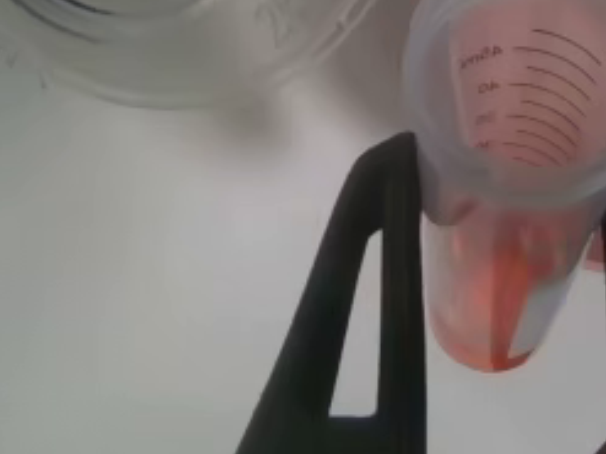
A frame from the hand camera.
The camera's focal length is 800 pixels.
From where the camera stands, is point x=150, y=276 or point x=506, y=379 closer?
Between point x=150, y=276 and point x=506, y=379, the one more in the foreground is point x=150, y=276.
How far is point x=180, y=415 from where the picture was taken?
The camera sees point x=180, y=415 at a depth of 0.281 m.
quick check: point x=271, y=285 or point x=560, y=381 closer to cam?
Of point x=560, y=381 and point x=271, y=285, the one nearer the lens is point x=271, y=285.
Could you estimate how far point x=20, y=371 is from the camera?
From where the picture was taken, point x=20, y=371 is about 0.260 m away.
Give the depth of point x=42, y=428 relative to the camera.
The distance between the lens and point x=42, y=428 is 0.268 m.
